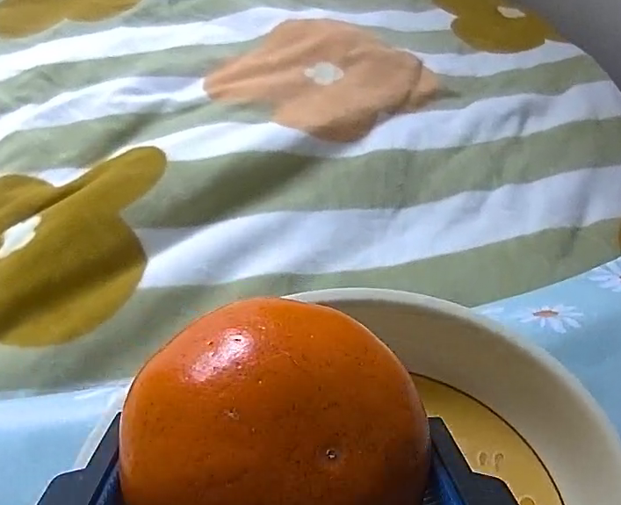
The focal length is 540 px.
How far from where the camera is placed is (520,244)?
512 mm

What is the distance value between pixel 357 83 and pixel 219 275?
1.067ft

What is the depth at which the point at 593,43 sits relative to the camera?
901mm

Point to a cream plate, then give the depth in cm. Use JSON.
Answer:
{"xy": [534, 407], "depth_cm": 18.9}

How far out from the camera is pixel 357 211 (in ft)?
1.737

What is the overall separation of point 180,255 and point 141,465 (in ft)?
1.281

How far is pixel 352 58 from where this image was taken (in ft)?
2.232

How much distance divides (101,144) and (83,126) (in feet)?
0.139

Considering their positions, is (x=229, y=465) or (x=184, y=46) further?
(x=184, y=46)

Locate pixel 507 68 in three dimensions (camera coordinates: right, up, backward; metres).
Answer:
(0.283, 0.265, -0.710)

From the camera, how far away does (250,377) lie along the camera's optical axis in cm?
8.4

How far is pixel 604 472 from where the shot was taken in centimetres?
16.7

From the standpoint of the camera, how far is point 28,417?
190 mm

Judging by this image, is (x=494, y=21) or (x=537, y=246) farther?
(x=494, y=21)

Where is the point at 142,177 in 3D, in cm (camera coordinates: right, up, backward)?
(-15.7, 7.2, -48.9)

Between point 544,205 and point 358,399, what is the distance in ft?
1.716

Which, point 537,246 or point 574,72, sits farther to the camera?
point 574,72

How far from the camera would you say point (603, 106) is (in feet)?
2.100
